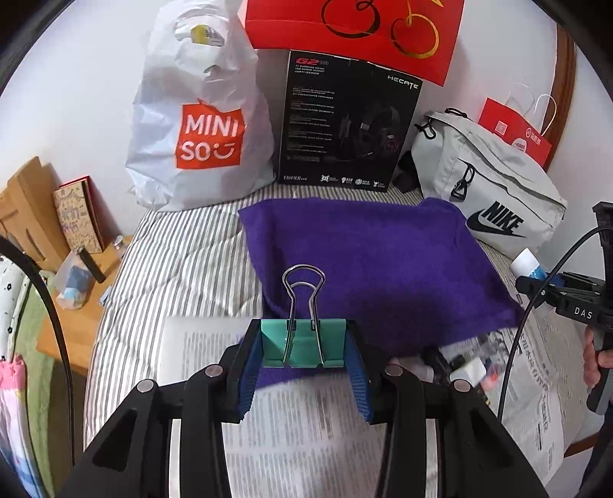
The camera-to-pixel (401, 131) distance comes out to 32.1 centimetres.
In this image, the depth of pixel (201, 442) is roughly 4.3 centimetres.
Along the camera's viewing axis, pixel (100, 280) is 40.6 centimetres out.
